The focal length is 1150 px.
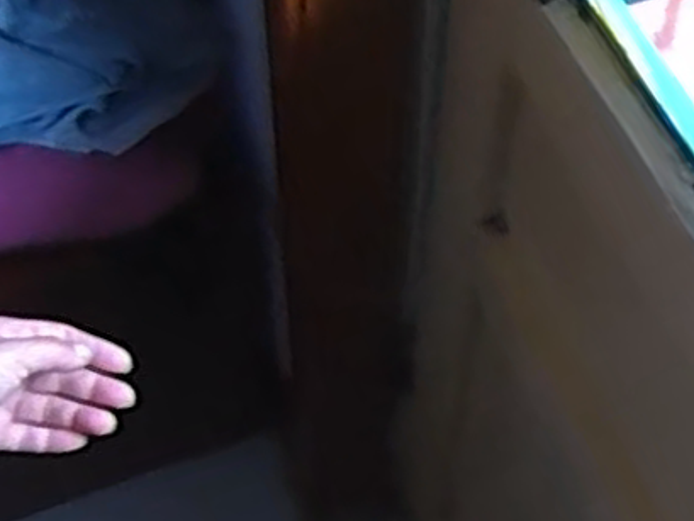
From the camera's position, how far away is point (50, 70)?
1048 mm

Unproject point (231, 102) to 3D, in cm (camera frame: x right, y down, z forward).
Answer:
(-11.0, -15.0, 109.2)

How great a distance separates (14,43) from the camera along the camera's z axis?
105.9 cm

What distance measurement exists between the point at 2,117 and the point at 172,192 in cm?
18.0

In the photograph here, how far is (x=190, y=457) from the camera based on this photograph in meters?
1.577

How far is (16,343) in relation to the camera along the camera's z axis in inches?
24.41

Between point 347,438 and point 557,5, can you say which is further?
point 347,438

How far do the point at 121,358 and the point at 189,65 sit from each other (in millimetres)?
443

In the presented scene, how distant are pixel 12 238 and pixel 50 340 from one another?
1.697 feet

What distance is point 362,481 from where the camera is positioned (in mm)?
1505

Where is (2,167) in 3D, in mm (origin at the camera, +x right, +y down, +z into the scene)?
(-324, -88, 1083)

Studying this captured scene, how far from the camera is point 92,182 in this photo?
110.8 cm

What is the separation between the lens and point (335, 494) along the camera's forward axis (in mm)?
1511

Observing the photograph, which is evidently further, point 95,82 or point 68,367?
point 95,82

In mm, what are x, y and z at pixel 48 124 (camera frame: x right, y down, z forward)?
(-270, -123, 1037)

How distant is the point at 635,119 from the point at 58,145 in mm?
606

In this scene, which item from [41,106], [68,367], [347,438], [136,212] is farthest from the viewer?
[347,438]

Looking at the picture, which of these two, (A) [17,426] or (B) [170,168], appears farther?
(B) [170,168]

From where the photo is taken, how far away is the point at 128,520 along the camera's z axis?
1510mm

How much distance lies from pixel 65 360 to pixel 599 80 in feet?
1.142

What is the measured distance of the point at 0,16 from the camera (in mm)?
1060

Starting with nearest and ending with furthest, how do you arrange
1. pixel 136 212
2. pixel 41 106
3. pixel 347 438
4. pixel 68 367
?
1. pixel 68 367
2. pixel 41 106
3. pixel 136 212
4. pixel 347 438

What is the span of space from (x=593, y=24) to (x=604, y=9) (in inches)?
0.60
